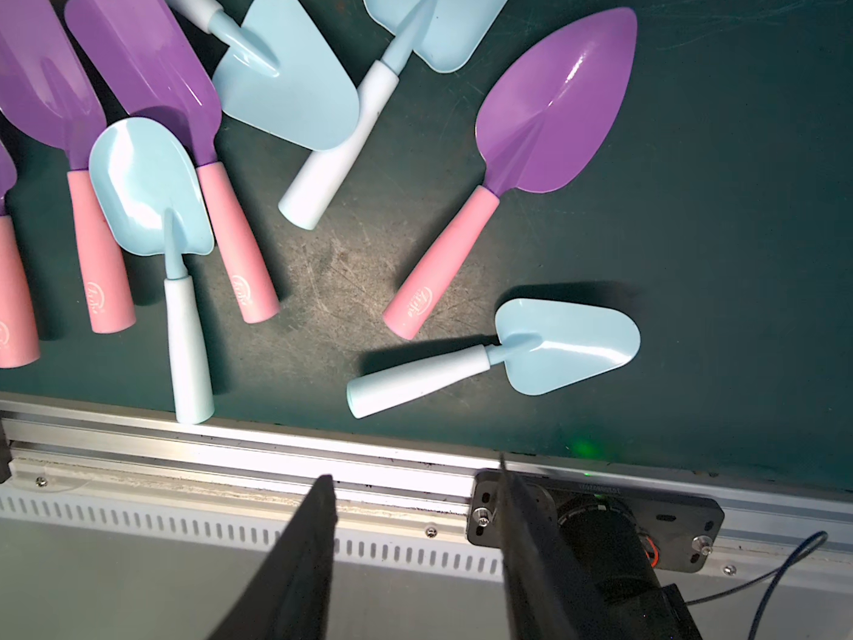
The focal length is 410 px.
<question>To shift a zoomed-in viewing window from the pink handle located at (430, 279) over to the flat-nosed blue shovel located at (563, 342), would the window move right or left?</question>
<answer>right</answer>
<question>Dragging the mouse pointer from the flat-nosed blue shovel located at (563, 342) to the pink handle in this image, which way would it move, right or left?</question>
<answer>left</answer>
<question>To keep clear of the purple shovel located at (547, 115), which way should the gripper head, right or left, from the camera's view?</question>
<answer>left</answer>
